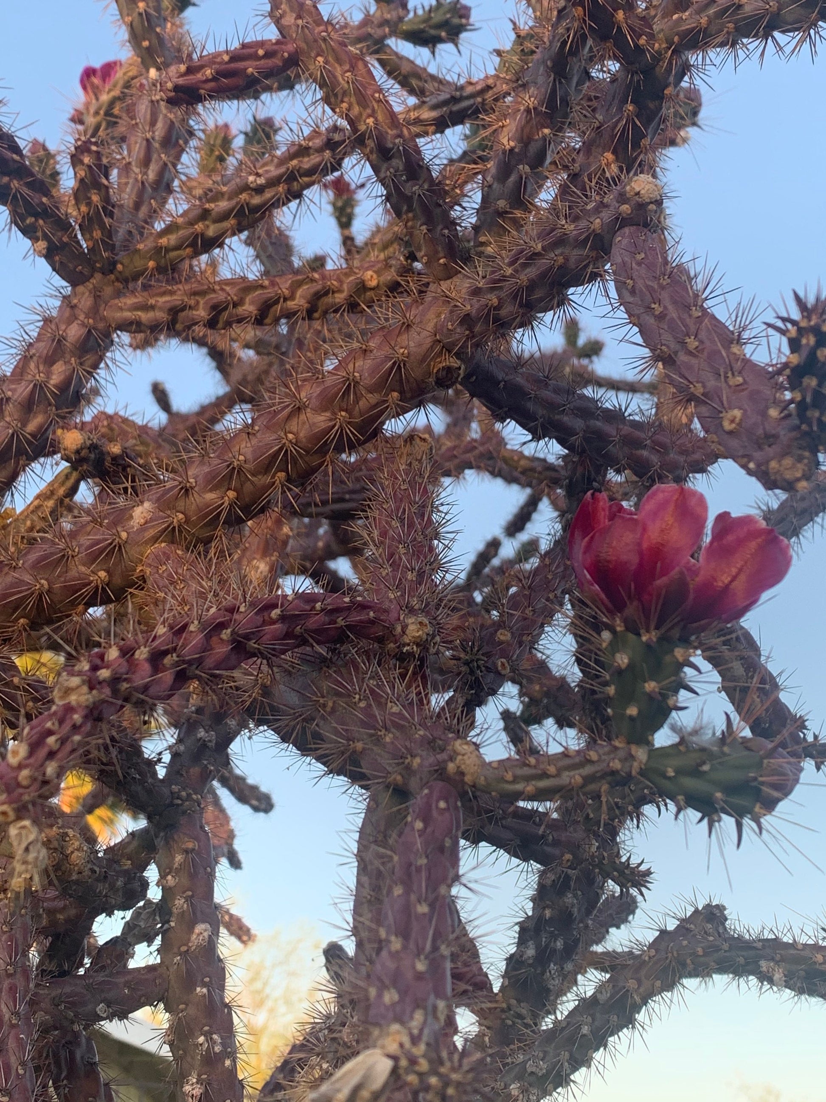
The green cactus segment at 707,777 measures 16 millimetres across.
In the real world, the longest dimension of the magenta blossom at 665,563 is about 48 millimetres.
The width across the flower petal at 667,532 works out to 14 millimetres.
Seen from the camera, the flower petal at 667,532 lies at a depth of 316 millimetres.
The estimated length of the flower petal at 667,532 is 27 millimetres.
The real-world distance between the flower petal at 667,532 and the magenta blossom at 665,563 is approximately 7 millimetres.
